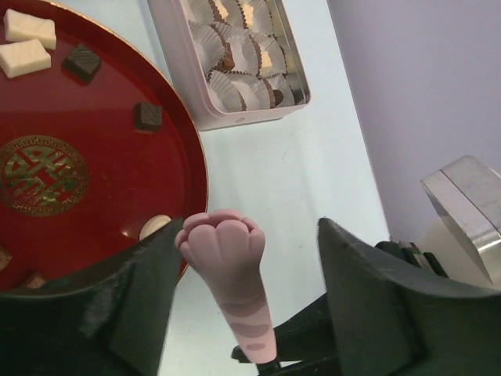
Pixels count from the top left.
Where should a robot be, left or right of the dark chocolate at x=82, y=62, to push it away from the side edge of the picture it's nearest? Answer: left
If the dark chocolate at x=82, y=62 were shoved to the right across the picture, would it head toward the edge or the middle? Answer: the middle
With pixel x growing to the right, is the cream-white chocolate at x=21, y=58's x-coordinate larger or smaller than the gripper's in the camera image? Answer: smaller
